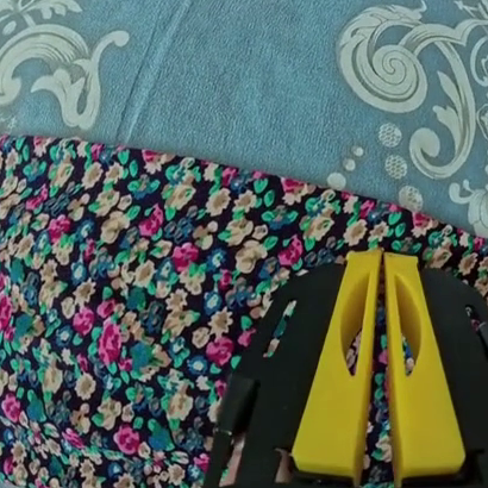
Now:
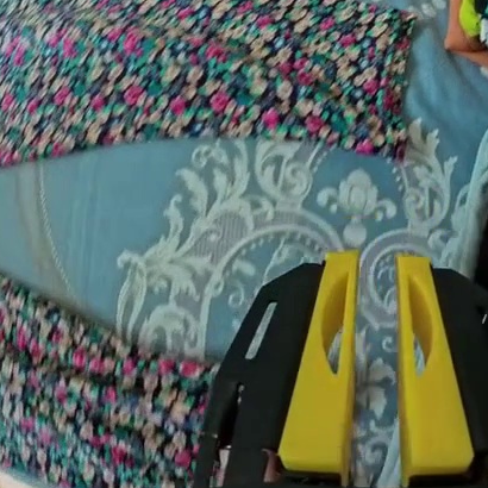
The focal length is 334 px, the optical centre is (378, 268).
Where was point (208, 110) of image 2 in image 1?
hidden
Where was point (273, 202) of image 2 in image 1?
out of view
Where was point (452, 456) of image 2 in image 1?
on the gripper
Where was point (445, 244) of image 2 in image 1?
out of view
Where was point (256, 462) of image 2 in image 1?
on the gripper
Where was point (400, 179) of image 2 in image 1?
out of view
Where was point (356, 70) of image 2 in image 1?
hidden
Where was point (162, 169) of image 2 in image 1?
out of view
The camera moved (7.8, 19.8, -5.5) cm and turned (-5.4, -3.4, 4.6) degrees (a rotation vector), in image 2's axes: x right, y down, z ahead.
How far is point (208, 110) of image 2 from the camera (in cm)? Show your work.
Match in image 1: hidden, so can't triangulate
Depth by eye ≈ 20.9 cm
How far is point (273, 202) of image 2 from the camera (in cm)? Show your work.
Match in image 1: out of view, so can't triangulate
Depth by eye ≈ 22.8 cm
